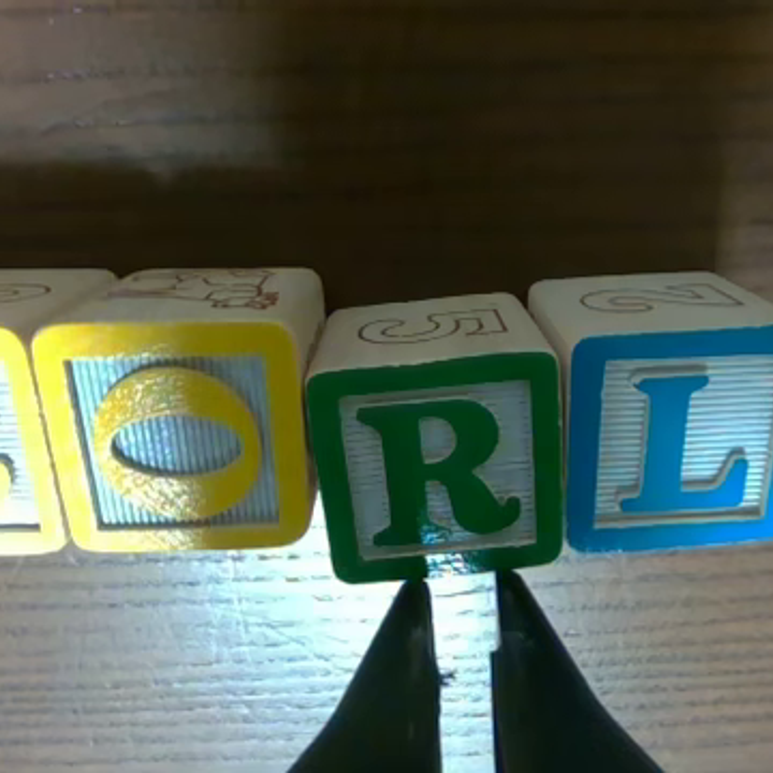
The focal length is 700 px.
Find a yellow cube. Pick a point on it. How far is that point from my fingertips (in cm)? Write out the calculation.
Where the fingertips would meet: pixel (442, 639), depth ≈ 9.5 cm
Yellow cube: pixel (172, 361), depth ≈ 7.9 cm
Forward = object depth − fingertip depth = 7.9 − 9.5 = -1.6 cm
Right of the fingertips ≈ -3.0 cm
Down from the fingertips ≈ -3.7 cm
Straight-line distance = √(forward² + right² + down²) = √((-1.6)² + (-3.0)² + (-3.7)²) = 5.0 cm
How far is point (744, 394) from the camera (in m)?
0.085
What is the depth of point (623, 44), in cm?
9.8
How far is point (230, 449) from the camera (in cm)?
8.3
